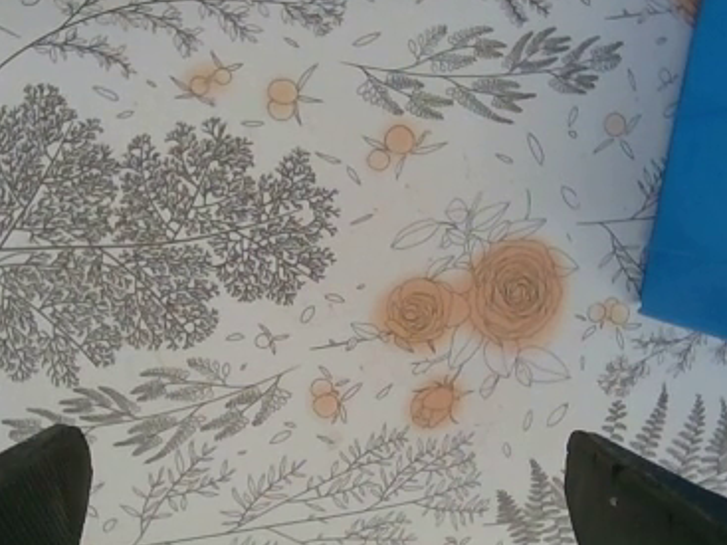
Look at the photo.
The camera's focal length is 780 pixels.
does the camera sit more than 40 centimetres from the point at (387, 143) No.
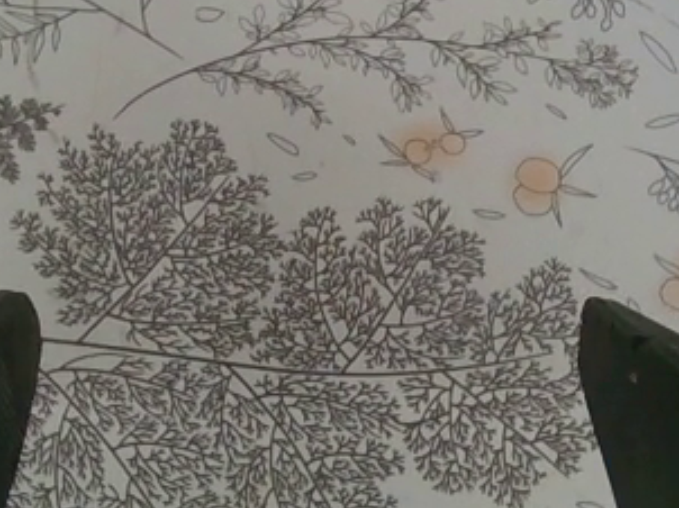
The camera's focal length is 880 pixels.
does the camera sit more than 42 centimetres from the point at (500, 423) No.
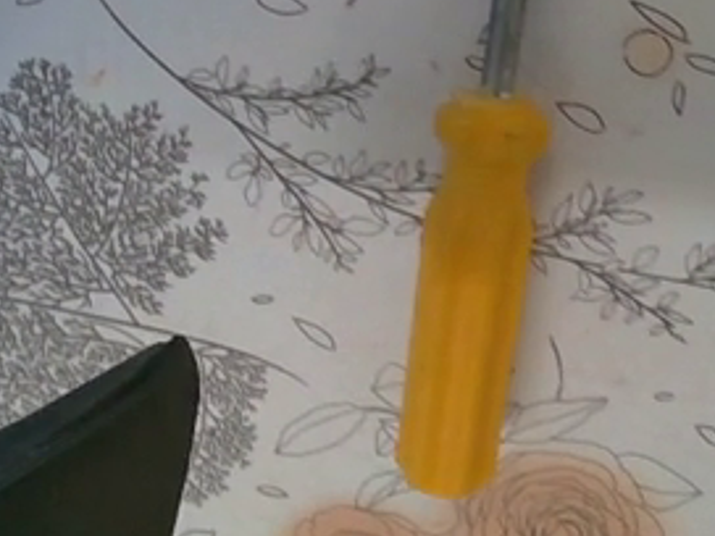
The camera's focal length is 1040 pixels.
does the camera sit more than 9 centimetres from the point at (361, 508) Yes.
